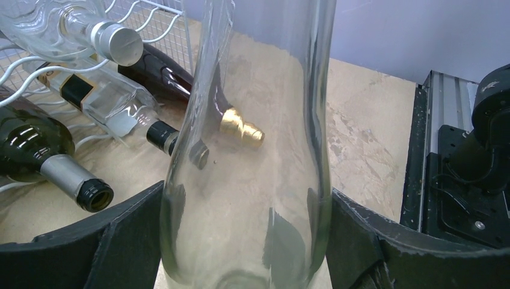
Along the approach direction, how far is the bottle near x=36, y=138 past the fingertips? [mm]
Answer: about 98 millimetres
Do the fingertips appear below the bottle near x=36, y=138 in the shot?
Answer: yes
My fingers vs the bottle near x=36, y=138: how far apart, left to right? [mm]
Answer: 218 millimetres to the left
